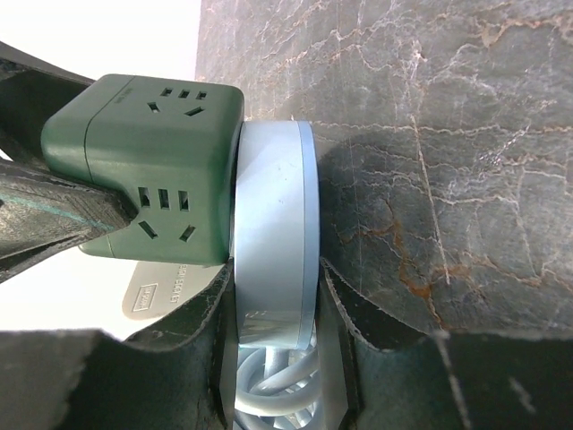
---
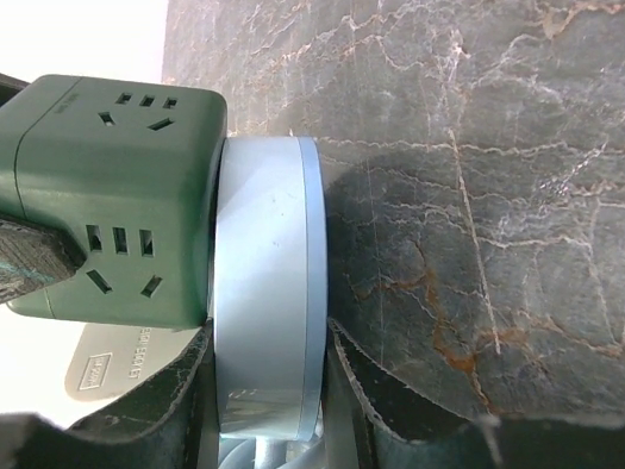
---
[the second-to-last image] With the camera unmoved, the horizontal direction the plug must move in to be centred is right.
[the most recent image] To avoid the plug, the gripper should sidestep right.
